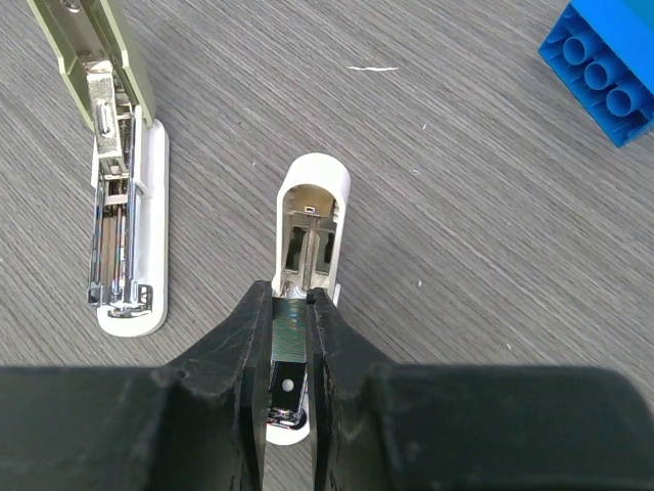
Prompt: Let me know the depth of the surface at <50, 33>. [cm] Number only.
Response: 16.1

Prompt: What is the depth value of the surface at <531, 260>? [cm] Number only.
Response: 20.1

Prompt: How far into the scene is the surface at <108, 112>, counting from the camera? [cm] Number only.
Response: 17.8

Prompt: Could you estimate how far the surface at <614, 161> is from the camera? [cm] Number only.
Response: 21.6

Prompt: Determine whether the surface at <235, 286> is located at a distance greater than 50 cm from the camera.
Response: No

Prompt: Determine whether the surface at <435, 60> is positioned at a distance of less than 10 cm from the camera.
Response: No

